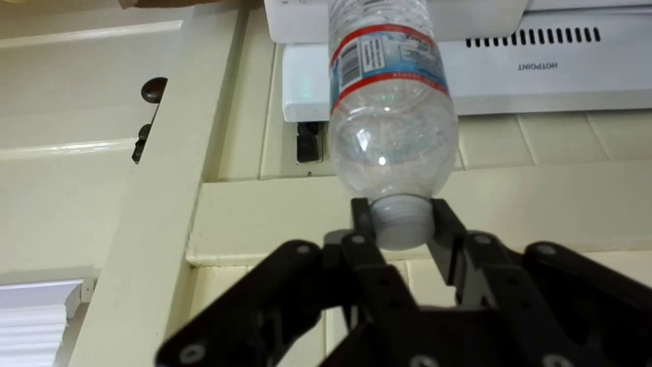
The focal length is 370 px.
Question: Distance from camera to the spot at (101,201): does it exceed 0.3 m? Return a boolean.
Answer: true

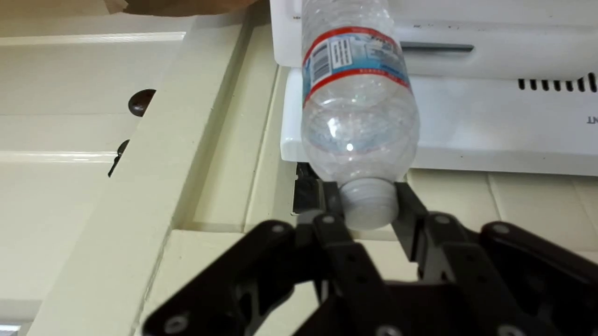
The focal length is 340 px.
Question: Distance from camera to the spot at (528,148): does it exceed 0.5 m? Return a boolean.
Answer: false

